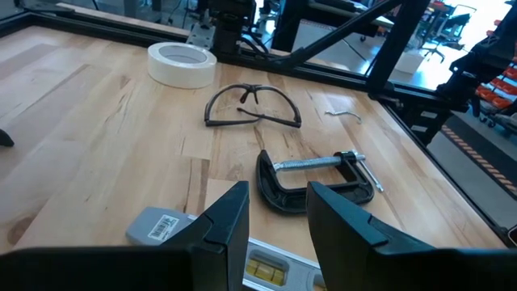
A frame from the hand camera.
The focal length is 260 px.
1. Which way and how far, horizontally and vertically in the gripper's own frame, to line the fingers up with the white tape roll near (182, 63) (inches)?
Left: 5.5 inches, up: 1.6 inches.
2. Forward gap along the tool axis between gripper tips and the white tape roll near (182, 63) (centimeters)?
34.7 centimeters.
